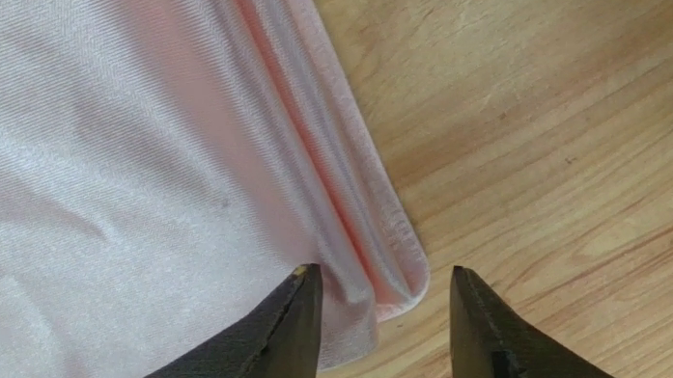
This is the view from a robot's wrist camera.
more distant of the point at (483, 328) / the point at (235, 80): the point at (235, 80)
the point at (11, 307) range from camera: 16.6cm
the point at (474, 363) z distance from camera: 10.4cm
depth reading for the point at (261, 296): 16.8cm
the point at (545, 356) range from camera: 9.0cm
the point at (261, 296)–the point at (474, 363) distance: 7.7cm
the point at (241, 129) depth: 14.9cm
